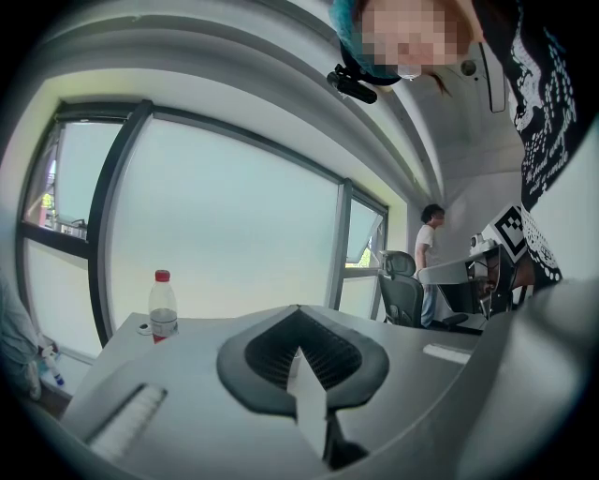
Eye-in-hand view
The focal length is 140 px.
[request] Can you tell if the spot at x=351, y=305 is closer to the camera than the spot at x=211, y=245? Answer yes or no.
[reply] No
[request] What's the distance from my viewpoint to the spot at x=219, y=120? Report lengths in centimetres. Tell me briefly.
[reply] Close to 65.9 cm.
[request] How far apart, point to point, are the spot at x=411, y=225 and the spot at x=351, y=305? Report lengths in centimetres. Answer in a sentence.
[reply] It comes to 136.8 cm.
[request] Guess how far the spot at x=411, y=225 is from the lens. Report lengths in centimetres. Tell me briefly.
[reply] Looks like 168.2 cm.
